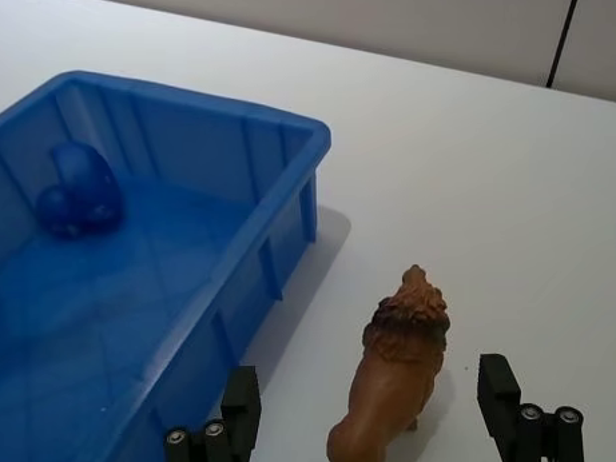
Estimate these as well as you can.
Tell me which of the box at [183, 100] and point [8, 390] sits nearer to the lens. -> point [8, 390]
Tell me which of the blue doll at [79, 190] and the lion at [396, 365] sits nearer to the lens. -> lion
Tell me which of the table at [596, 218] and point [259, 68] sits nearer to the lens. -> table at [596, 218]
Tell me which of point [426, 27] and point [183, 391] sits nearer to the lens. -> point [183, 391]
